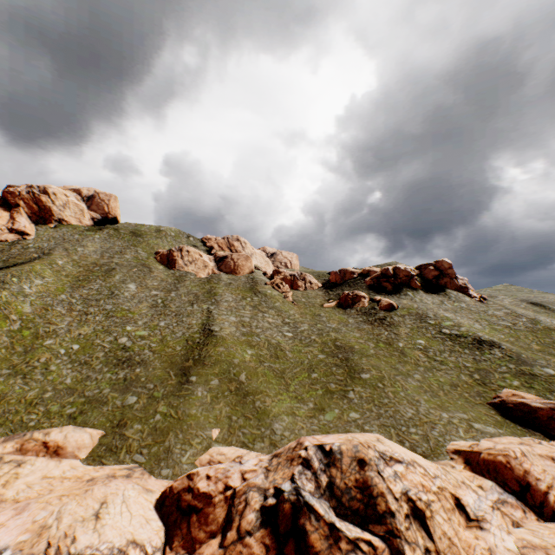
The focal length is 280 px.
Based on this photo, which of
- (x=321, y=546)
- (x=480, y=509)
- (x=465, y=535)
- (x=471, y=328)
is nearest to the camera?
(x=321, y=546)

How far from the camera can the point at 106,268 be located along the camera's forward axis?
197ft

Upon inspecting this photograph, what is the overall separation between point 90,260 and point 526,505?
75.4 m

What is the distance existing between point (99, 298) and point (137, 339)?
594 inches

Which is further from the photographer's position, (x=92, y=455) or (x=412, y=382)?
(x=412, y=382)

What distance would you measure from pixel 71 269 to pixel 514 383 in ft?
249

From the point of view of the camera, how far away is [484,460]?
21.3 metres

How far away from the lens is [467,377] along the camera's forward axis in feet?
115

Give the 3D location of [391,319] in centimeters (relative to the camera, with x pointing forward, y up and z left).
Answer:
(4959, -752, -2038)

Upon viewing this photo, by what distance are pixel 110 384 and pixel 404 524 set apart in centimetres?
3119

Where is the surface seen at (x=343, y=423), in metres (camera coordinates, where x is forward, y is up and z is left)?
(27.12, -14.28, -6.48)

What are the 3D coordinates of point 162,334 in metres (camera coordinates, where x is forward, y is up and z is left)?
(42.41, -8.68, 17.56)

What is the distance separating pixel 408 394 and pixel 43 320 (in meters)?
50.2

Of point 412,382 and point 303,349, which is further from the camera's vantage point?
point 303,349

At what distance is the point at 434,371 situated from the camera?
3634 cm

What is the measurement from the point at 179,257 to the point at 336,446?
61.3m

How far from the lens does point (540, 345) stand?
136 ft

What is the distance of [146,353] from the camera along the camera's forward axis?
124 feet

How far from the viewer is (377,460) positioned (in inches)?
656

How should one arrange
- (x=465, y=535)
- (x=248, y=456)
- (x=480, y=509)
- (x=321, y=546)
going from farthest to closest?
(x=248, y=456), (x=480, y=509), (x=465, y=535), (x=321, y=546)

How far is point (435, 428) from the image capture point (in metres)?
26.2

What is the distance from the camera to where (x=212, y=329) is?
43344mm

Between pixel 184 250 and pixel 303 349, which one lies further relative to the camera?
pixel 184 250
